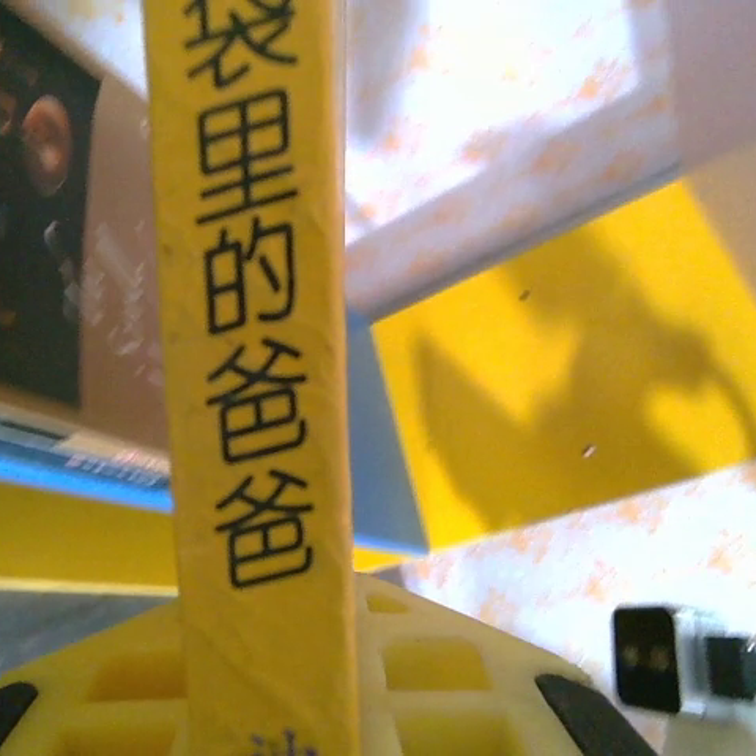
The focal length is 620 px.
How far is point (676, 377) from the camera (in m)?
0.40
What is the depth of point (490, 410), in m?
0.47
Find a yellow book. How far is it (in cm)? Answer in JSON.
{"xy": [246, 114], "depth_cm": 4.9}
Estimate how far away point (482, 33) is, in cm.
52.9
